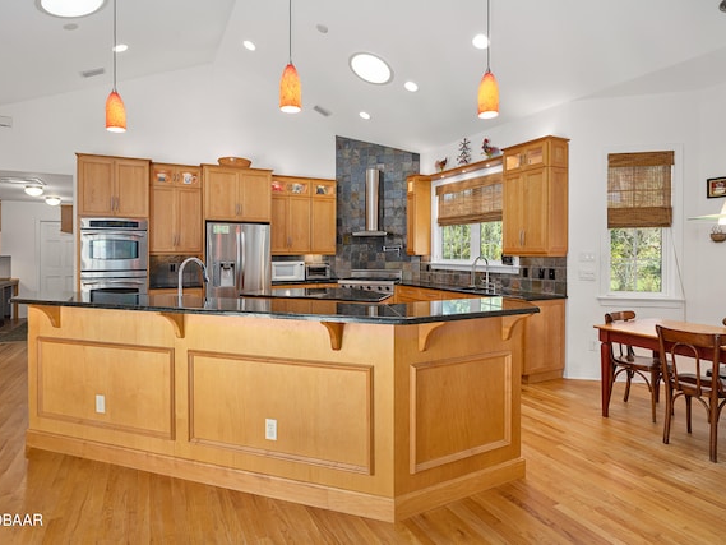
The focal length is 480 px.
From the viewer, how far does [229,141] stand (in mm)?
6846

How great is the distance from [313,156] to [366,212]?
47.1 inches

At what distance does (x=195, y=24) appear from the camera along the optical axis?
5.15 metres

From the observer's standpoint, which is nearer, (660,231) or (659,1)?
(659,1)

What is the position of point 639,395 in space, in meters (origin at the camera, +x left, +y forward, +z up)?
(-2.61, 4.61, -1.15)

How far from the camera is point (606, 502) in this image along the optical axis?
8.41 ft

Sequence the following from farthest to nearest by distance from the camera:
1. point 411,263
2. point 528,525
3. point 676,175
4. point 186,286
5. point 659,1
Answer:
point 411,263, point 186,286, point 676,175, point 659,1, point 528,525

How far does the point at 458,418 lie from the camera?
2.60 metres

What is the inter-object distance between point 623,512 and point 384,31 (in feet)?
14.2

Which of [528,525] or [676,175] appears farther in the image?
[676,175]

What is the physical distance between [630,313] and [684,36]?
224cm

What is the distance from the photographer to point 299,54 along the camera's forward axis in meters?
5.63

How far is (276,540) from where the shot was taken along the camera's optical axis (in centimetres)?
216

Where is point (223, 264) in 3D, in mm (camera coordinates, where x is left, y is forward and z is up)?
(1822, 6232, 100)

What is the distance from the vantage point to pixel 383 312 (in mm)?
2375

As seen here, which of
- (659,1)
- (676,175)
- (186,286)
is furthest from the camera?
(186,286)

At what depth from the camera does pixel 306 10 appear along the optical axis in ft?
15.5

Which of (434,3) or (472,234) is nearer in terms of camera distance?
(434,3)

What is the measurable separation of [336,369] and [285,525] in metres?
0.77

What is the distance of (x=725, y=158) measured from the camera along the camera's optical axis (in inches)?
177

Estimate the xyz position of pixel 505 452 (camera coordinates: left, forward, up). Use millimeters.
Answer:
(-819, 2785, -1033)

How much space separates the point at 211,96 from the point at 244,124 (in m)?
0.58

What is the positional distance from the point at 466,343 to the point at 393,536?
1012mm
